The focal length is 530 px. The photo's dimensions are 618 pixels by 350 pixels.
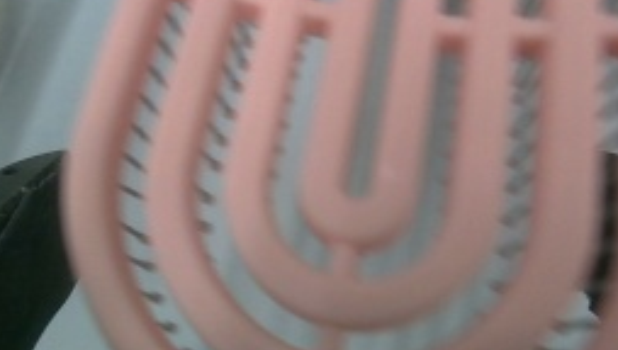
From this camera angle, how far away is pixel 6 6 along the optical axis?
20.1 centimetres

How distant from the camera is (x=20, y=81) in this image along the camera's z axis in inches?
7.64

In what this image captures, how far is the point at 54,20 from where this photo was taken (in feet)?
0.66

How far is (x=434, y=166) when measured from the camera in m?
0.19

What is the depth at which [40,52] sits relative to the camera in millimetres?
197

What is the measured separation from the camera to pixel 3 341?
0.229ft
